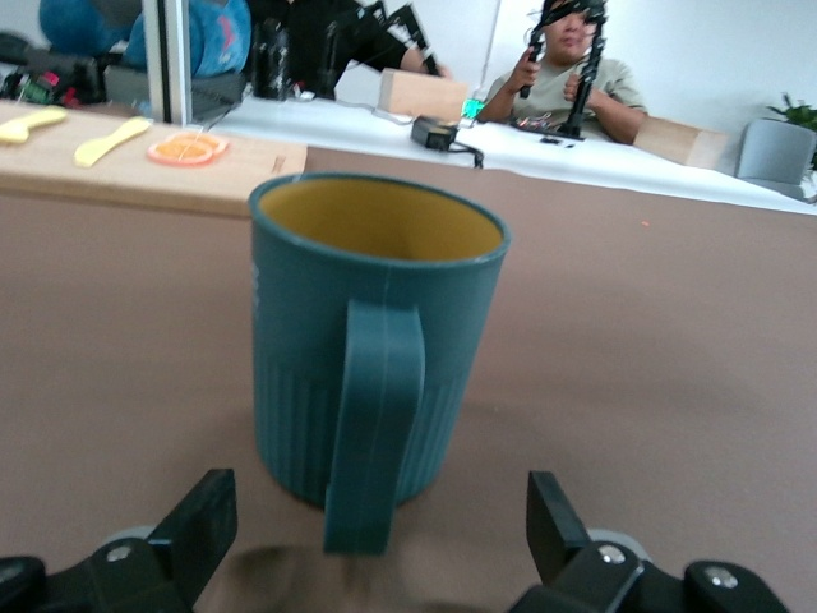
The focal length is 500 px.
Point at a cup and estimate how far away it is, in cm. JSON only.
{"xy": [375, 268], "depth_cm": 11.9}
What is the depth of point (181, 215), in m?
0.379
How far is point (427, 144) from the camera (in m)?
0.852
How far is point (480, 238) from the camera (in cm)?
17.1
